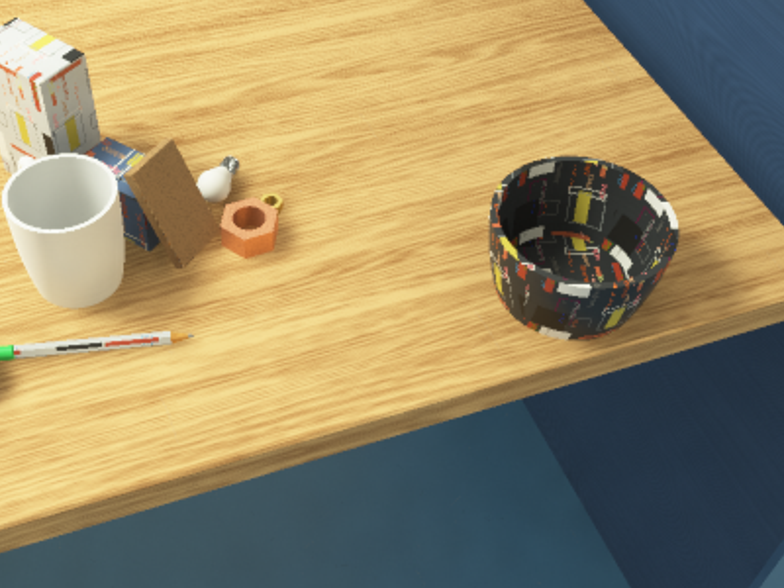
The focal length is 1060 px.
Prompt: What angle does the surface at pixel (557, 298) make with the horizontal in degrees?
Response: 84

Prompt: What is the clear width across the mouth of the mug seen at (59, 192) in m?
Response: 0.07

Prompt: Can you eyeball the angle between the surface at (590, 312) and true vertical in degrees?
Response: 9

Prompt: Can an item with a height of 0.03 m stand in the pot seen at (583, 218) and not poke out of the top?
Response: yes

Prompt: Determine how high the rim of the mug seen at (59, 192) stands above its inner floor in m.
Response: 0.07

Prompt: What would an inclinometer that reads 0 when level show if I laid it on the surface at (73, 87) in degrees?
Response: 90

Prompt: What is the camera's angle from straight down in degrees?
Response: 41

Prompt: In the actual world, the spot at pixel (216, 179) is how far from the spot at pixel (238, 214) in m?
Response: 0.03

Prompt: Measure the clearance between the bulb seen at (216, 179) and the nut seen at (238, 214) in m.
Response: 0.02

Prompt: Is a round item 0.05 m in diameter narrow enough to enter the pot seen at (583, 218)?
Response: yes

